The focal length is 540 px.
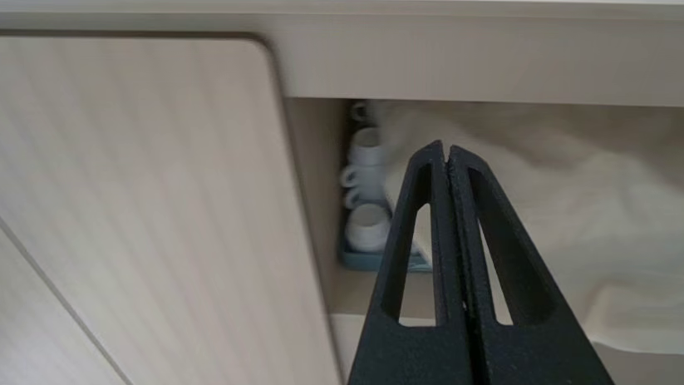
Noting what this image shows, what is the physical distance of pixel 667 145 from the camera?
689mm

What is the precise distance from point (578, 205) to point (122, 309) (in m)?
0.685

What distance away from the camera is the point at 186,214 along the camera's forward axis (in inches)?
26.35

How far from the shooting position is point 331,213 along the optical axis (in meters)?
0.771

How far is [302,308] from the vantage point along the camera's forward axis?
0.775 meters

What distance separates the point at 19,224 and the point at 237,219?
299 millimetres

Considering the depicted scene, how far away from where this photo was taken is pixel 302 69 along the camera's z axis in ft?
1.683

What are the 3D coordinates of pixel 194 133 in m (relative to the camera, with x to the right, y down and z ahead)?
(-0.150, -0.061, 0.574)

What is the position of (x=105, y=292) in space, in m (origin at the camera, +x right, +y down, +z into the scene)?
(-0.338, 0.144, 0.822)

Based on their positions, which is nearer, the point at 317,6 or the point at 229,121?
the point at 317,6

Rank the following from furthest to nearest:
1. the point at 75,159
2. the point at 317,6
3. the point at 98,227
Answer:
the point at 98,227, the point at 75,159, the point at 317,6

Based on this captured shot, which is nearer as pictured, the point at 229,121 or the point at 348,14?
the point at 348,14

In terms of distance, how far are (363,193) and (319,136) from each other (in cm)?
17.8

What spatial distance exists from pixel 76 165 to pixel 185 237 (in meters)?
0.147

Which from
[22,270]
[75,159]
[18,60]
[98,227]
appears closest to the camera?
[18,60]

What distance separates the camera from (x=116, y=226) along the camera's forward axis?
707 millimetres

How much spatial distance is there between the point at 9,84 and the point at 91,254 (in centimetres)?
26.7

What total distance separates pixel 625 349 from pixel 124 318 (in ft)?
2.439

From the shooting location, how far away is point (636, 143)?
2.252 feet

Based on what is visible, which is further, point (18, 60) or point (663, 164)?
point (663, 164)

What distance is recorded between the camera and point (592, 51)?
1.462 feet

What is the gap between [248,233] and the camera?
67.3 centimetres

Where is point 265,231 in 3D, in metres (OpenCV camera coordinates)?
(-0.089, 0.046, 0.666)
